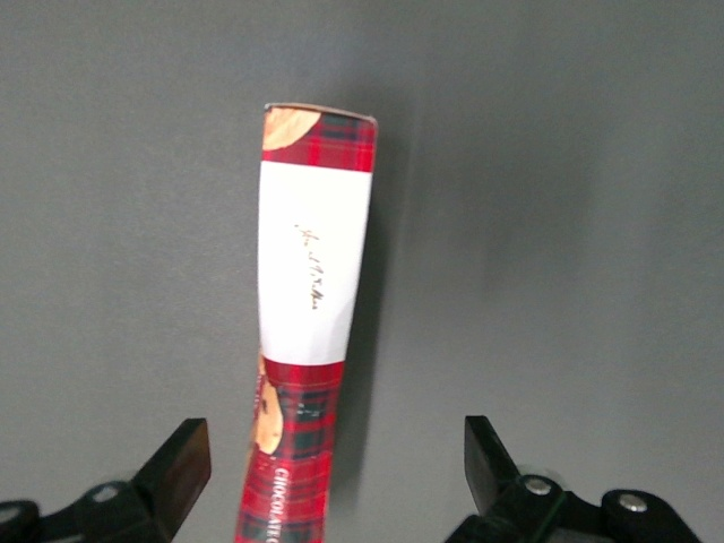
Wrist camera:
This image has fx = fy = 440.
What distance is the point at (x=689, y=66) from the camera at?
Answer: 233 millimeters
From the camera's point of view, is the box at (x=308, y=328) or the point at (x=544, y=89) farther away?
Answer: The point at (x=544, y=89)
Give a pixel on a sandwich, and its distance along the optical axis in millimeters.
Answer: Not in the image
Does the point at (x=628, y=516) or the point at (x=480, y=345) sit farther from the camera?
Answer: The point at (x=480, y=345)
